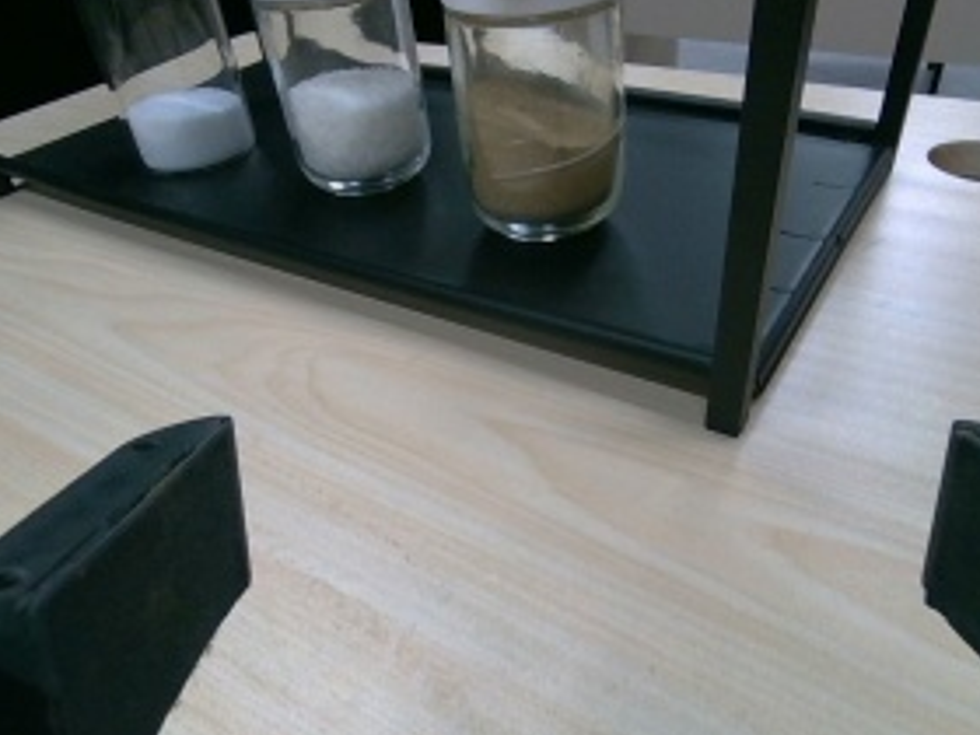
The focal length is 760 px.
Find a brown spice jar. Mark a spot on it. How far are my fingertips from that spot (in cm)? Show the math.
Where the fingertips would meet: at (573, 440), depth ≈ 11.2 cm
Brown spice jar: at (533, 110), depth ≈ 24.7 cm
Ahead = object depth − fingertip depth = 24.7 − 11.2 = 13.5 cm
Right of the fingertips ≈ -0.2 cm
Down from the fingertips ≈ -9.9 cm
Total distance = √(ahead² + right² + down²) = √(13.5² + (-0.2)² + (-9.9)²) = 16.7 cm
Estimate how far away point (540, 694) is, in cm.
16.0
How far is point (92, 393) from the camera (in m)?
0.25
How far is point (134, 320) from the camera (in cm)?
28.6
